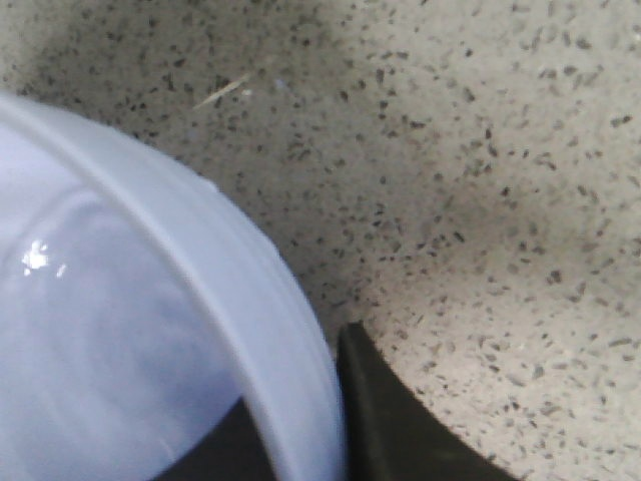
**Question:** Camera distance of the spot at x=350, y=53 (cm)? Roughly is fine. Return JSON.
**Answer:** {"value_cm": 12}

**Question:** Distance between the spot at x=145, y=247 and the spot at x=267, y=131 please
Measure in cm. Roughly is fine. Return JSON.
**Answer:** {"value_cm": 5}

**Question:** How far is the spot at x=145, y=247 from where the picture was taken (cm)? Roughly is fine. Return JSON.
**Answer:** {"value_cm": 14}

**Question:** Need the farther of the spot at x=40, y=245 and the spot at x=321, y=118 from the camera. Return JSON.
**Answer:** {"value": "spot at x=40, y=245"}

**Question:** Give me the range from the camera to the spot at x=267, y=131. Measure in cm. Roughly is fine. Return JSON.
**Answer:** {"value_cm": 13}

